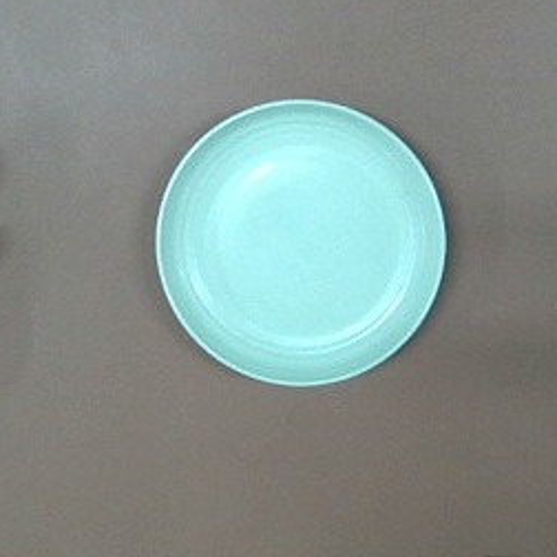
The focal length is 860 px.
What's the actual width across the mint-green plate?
The mint-green plate has a width of 0.198 m.
